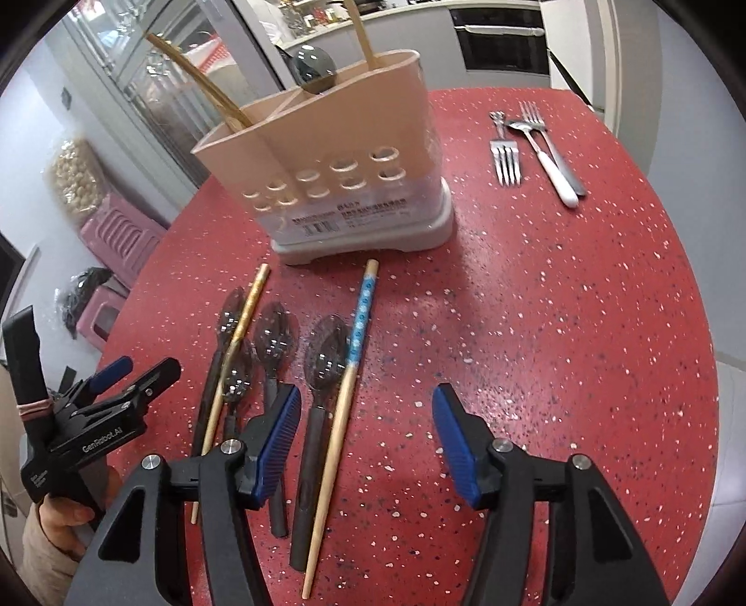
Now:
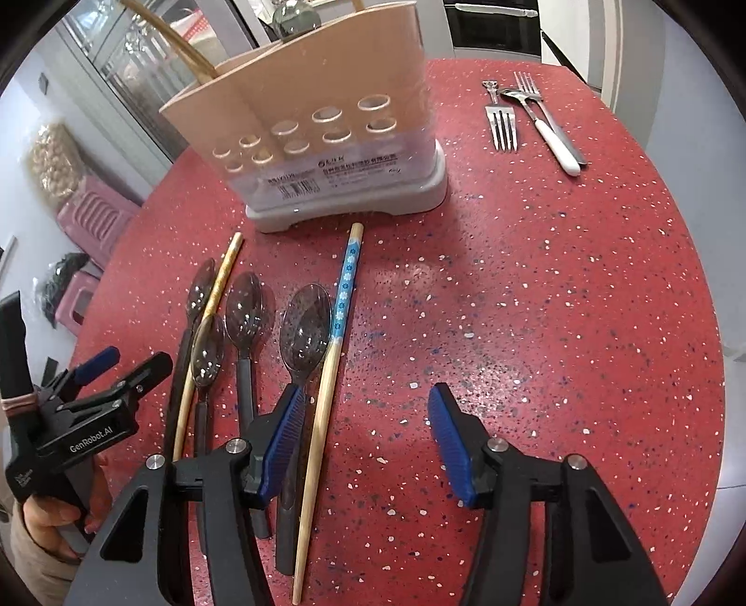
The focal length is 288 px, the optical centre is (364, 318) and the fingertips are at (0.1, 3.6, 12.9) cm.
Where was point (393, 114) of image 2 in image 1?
[401, 165]
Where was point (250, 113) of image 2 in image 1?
[276, 161]
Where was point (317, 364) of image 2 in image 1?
[335, 384]
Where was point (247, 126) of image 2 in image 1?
[274, 172]
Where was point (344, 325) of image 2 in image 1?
[360, 351]
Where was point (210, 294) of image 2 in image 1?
[239, 319]
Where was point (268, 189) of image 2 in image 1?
[292, 227]
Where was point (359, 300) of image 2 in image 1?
[373, 330]
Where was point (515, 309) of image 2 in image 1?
[510, 337]
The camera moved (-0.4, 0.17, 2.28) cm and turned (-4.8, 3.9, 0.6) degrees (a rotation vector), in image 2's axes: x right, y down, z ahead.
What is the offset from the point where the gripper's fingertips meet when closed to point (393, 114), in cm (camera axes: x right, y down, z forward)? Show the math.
In image 1: (401, 165)
Lens distortion: too large to triangulate
Depth by eye ~ 11.7 cm
Right of the camera ~ 1.4 cm
Down from the camera ~ -10.2 cm
From the fingertips = (right, down, depth) - fingertips = (1.4, -10.2, 11.7) - (0.1, 3.6, 12.9) = (1.3, -13.8, -1.2) cm
Would the fingertips close on that exact spot? no
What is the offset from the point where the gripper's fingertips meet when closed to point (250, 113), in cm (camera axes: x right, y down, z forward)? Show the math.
In image 1: (276, 161)
Lens distortion: too large to triangulate
Depth by eye ~ 11.2 cm
Right of the camera ~ -5.9 cm
Down from the camera ~ -10.7 cm
From the fingertips = (right, down, depth) - fingertips = (-5.9, -10.7, 11.2) - (0.1, 3.6, 12.9) = (-6.0, -14.3, -1.7) cm
Would the fingertips close on that exact spot? no
